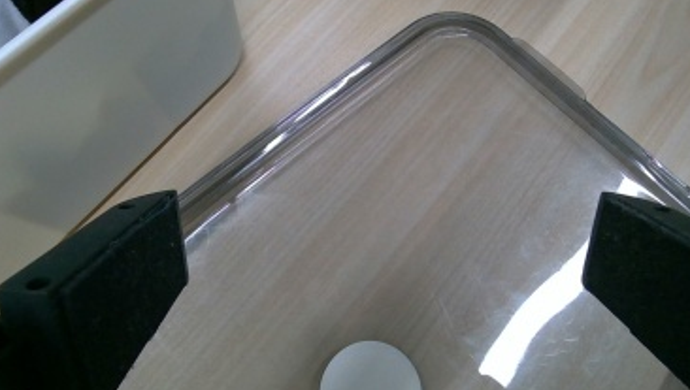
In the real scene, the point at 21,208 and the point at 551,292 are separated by 18.4 centimeters, point to point.
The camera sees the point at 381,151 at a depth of 17.2 centimeters.
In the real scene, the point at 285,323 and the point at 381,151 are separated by 7.8 centimeters, point to point.
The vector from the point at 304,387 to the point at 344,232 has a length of 5.7 centimeters.
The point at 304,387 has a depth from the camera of 14.0 centimeters.
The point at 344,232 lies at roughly 16.0 centimeters from the camera.
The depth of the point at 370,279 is 15.3 centimeters.
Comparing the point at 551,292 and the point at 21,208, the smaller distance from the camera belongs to the point at 21,208.
